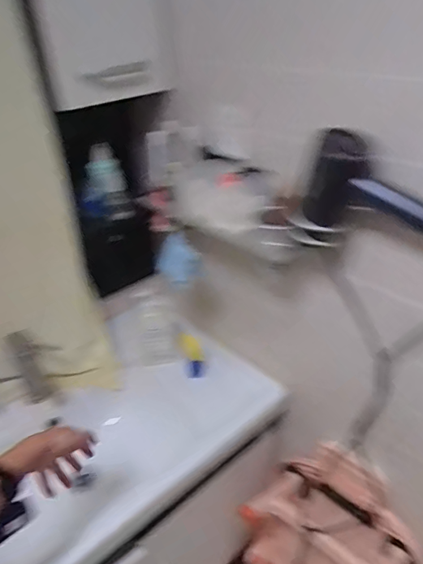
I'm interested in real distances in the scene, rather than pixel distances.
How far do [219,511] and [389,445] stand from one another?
0.412m

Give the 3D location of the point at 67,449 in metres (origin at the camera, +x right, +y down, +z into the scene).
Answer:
(-0.204, 0.238, 0.635)

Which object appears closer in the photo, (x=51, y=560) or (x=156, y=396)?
(x=51, y=560)

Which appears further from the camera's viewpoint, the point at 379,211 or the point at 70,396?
the point at 70,396

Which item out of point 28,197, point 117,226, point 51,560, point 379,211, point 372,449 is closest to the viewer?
point 28,197

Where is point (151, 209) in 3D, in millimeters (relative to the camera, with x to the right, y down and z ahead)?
(-126, -151, 939)

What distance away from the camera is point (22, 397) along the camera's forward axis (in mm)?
1002

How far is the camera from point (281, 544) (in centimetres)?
113.4

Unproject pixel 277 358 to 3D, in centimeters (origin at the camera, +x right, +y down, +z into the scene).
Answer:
(16.6, 19.2, 113.0)

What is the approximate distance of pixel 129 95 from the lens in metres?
0.807

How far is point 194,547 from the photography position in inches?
38.17

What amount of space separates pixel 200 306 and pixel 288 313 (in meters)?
0.210

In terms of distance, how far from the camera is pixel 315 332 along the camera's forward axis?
1.096m

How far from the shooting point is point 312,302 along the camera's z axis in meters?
1.049

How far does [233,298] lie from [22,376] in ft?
1.654

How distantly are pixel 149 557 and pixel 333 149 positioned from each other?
0.837 m

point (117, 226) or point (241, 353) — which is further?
point (241, 353)

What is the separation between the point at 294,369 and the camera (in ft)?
3.761

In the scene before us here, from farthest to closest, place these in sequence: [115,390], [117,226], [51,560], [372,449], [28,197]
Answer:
1. [115,390]
2. [117,226]
3. [372,449]
4. [51,560]
5. [28,197]

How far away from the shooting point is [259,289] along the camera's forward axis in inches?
40.14

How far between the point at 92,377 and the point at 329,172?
2.482 ft

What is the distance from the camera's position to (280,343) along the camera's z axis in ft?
3.633

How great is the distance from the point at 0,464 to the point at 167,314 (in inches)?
21.24
